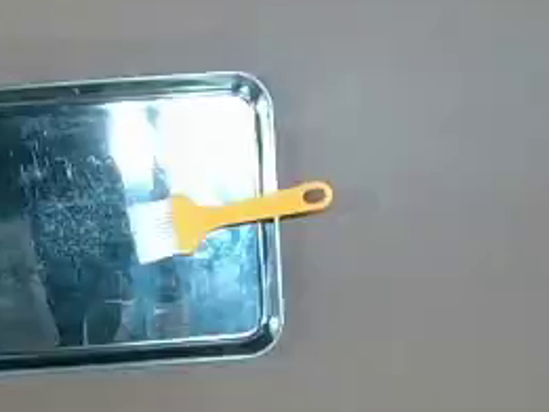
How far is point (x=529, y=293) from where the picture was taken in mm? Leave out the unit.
630
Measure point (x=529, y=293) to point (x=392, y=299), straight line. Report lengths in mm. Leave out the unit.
104
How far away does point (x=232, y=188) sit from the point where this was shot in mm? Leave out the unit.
602
